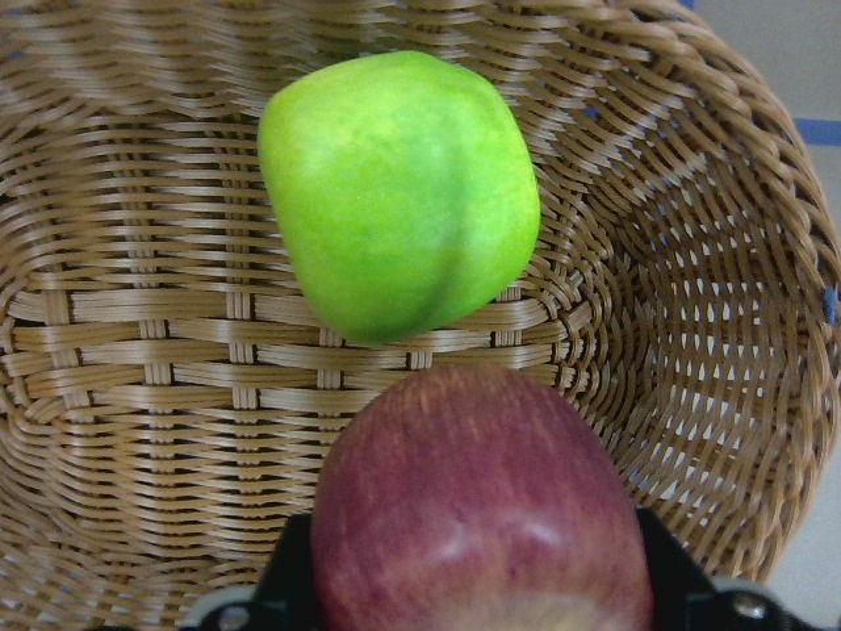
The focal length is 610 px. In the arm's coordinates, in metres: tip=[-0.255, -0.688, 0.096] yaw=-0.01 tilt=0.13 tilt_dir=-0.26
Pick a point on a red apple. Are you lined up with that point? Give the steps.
Red apple: pixel (475, 509)
Where the gripper would land: (428, 432)
Error right in the image ≈ -0.004 m
Error up in the image ≈ 0.023 m (measured parallel to the ground, though from here the point appears below the landing spot)
Image right, in the arm's axes = (cos(yaw), sin(yaw)) = (cos(-0.01), sin(-0.01)) = (1.000, -0.010)
Image up, in the arm's axes = (-sin(yaw), cos(yaw)) = (0.010, 1.000)
Move = error right × image right + error up × image up = -0.004 × (1.000, -0.010) + 0.023 × (0.010, 1.000) = (-0.004, 0.023) m
New position = tip + move = (-0.255, -0.688) + (-0.004, 0.023) = (-0.259, -0.665) m
Length of the move = √((-0.004)² + 0.023²) = 0.023 m
Lined up (within 0.02 m)? 0.023 ≥ 0.02, so no
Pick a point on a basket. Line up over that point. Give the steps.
Basket: pixel (179, 395)
Where the gripper would land: (428, 432)
Error right in the image ≈ -0.092 m
Error up in the image ≈ 0.021 m
Image right, in the arm's axes = (cos(yaw), sin(yaw)) = (cos(-0.01), sin(-0.01)) = (1.000, -0.010)
Image up, in the arm's axes = (-sin(yaw), cos(yaw)) = (0.010, 1.000)
Move = error right × image right + error up × image up = -0.092 × (1.000, -0.010) + 0.021 × (0.010, 1.000) = (-0.092, 0.022) m
New position = tip + move = (-0.255, -0.688) + (-0.092, 0.022) = (-0.347, -0.666) m
Length of the move = √((-0.092)² + 0.022²) = 0.095 m
Lined up already (within 0.02 m)? 0.095 ≥ 0.02, so no
